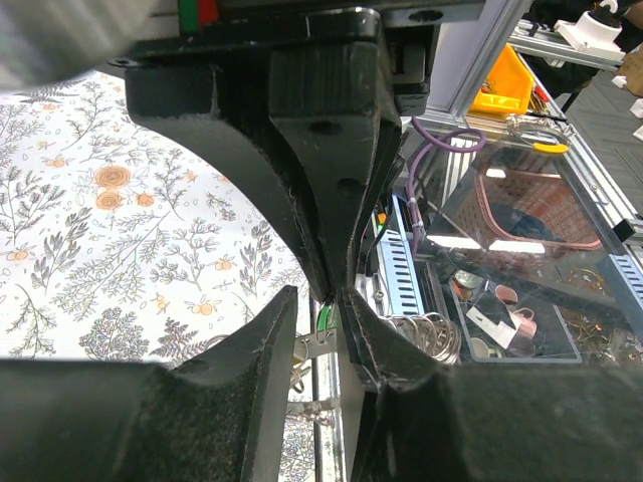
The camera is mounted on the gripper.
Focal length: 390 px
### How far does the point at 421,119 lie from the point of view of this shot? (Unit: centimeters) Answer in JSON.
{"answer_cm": 72.1}

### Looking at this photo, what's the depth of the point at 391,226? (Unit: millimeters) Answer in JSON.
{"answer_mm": 531}

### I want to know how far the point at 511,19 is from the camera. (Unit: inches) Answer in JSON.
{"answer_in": 24.5}

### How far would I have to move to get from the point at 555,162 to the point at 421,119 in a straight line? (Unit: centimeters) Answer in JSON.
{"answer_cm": 27.7}

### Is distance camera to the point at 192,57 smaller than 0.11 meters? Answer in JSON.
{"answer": true}

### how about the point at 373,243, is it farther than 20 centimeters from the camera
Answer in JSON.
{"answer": true}

